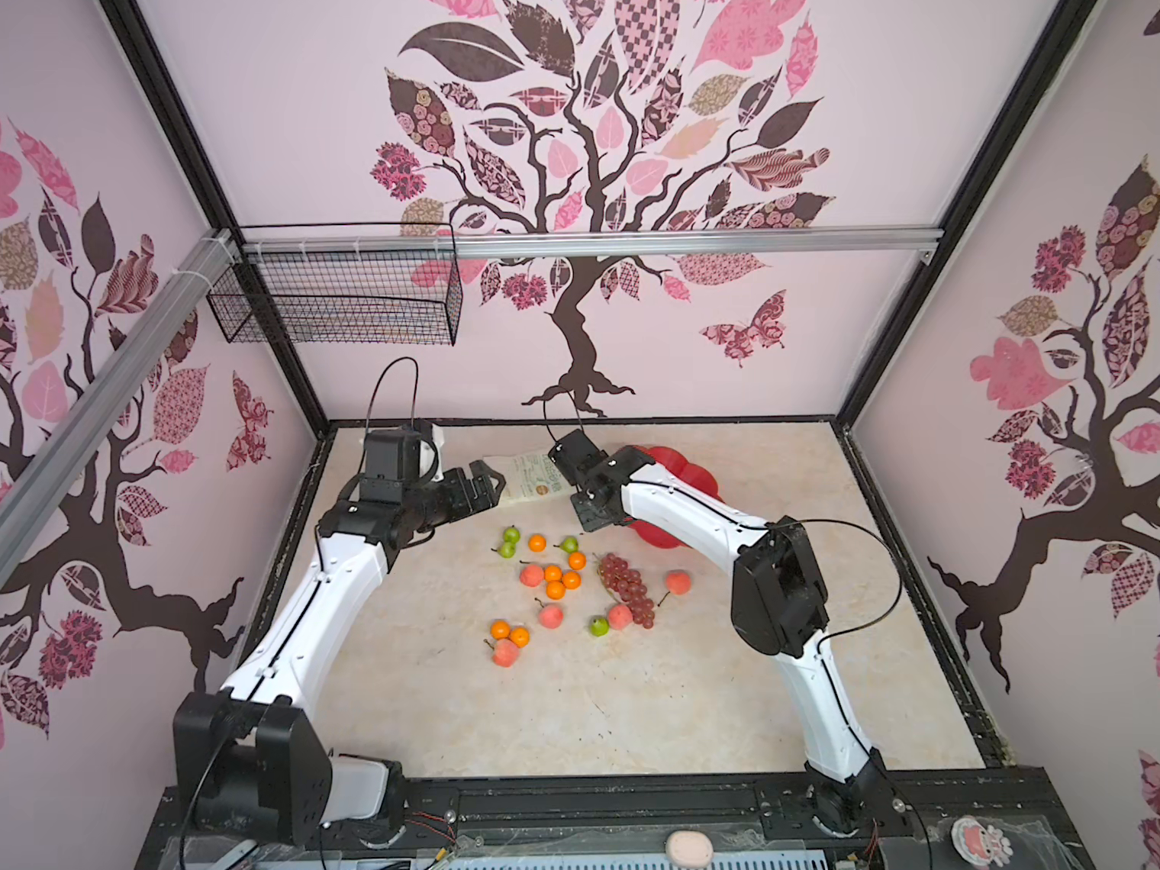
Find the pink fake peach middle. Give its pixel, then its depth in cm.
(550, 616), 90.6 cm
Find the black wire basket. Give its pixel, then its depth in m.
(259, 305), 0.975 m
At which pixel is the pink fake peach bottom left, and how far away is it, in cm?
(505, 653), 86.7 cm
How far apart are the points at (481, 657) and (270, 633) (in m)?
0.479
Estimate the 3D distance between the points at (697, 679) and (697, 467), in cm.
41.6
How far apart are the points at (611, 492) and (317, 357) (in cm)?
91.2
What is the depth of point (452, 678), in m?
0.883
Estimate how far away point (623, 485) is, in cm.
68.7
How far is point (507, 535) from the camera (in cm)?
102.4
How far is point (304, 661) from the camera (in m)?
0.448
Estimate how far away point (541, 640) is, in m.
0.919
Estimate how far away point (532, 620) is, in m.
0.941
